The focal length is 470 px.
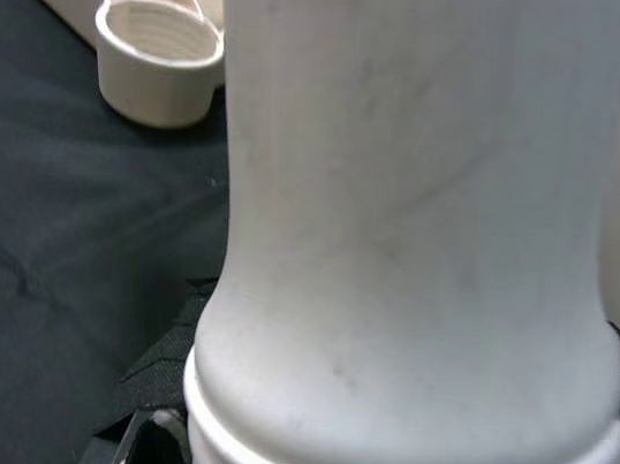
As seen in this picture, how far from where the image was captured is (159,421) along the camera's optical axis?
0.061 metres

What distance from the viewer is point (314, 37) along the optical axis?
0.155 feet

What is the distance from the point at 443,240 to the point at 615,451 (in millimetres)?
37

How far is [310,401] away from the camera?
0.052 metres

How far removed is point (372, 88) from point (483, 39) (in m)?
0.011

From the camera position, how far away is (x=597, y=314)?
0.060 meters

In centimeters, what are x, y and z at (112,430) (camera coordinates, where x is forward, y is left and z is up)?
(6.2, 2.6, -2.6)

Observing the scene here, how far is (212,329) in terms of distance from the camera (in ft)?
0.207

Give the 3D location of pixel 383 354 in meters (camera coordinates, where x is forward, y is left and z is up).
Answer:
(0.052, -0.008, -0.014)

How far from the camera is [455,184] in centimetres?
4.8

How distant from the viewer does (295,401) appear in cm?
5.3

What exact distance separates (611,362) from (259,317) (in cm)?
4.8

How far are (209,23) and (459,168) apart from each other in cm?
23.4

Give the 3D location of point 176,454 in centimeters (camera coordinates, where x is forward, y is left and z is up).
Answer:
(6.3, 1.8, -3.0)

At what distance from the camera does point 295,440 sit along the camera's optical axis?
0.051 meters

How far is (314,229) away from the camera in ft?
0.174
